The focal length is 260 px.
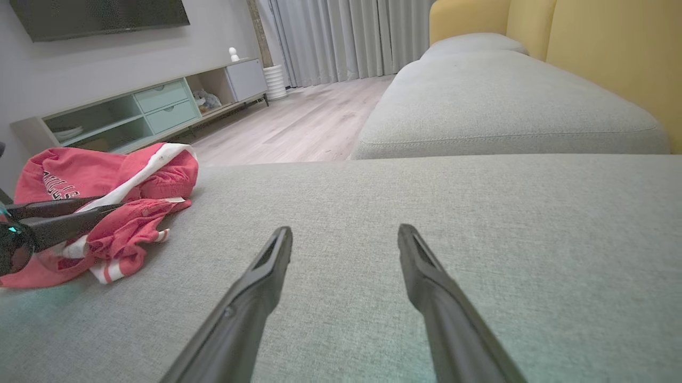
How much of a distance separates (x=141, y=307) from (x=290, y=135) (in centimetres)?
174.9

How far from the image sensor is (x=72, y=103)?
1.65 meters

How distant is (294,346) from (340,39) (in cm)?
384.9

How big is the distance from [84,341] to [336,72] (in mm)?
3862

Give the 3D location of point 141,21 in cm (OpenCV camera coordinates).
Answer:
(-150.7, -144.6, 189.4)

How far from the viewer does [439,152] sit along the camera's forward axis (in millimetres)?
502

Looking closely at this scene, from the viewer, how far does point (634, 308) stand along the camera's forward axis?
0.422 feet

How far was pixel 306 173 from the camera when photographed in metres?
0.36

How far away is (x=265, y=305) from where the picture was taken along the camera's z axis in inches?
3.12

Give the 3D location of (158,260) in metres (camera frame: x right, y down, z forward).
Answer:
(-0.169, 0.045, 0.240)

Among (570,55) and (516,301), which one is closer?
(516,301)

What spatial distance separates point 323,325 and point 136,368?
0.402 ft

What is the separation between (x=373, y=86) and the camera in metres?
2.82

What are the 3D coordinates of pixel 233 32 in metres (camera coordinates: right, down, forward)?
(-1.165, -1.952, 2.789)

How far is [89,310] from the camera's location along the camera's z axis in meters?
0.21

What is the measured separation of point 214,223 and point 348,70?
367.8cm

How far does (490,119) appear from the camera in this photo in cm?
48.3

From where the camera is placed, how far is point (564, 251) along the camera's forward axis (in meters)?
0.17

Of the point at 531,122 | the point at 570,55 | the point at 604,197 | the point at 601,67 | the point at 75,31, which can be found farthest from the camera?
the point at 75,31

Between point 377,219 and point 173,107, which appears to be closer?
point 377,219

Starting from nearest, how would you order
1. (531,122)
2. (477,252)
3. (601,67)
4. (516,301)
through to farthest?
(516,301) → (477,252) → (531,122) → (601,67)

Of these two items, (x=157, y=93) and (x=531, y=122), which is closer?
(x=531, y=122)

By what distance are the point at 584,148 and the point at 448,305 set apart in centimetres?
54.0
